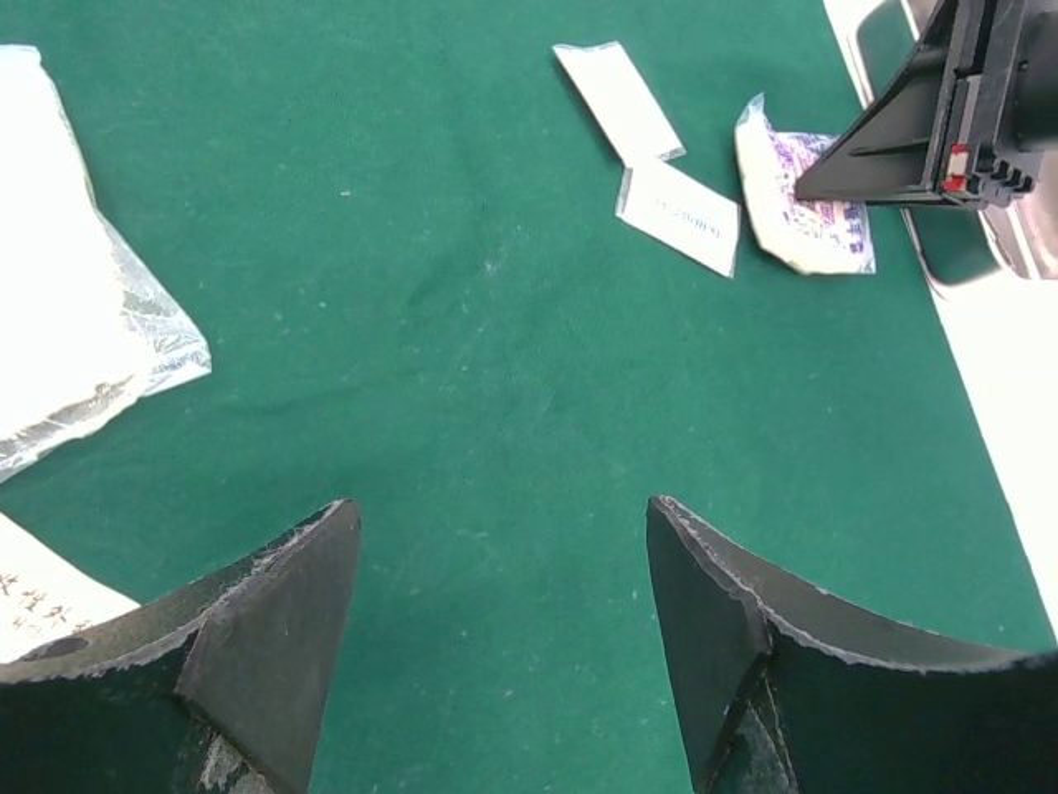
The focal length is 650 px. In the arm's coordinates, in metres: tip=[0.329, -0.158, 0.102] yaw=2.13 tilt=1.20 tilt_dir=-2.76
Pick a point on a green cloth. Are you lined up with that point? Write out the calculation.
Green cloth: at (369, 186)
Where the gripper would land if lowered vertically: (409, 545)
Gap right in the image ~ -0.026 m
Gap up in the image ~ 0.138 m
Image right, in the arm's axes = (cos(yaw), sin(yaw)) = (cos(2.13), sin(2.13)) = (-0.531, 0.848)
Image up, in the arm's axes = (-sin(yaw), cos(yaw)) = (-0.848, -0.531)
Move = gap right * image right + gap up * image up = -0.026 * (-0.531, 0.848) + 0.138 * (-0.848, -0.531) = (-0.103, -0.095) m
Goal = tip + move = (0.329, -0.158) + (-0.103, -0.095) = (0.226, -0.253) m
Length of the move = sqrt((-0.103)**2 + (-0.095)**2) = 0.140 m
Lined up (within 0.02 m)? 0.140 >= 0.02, so no
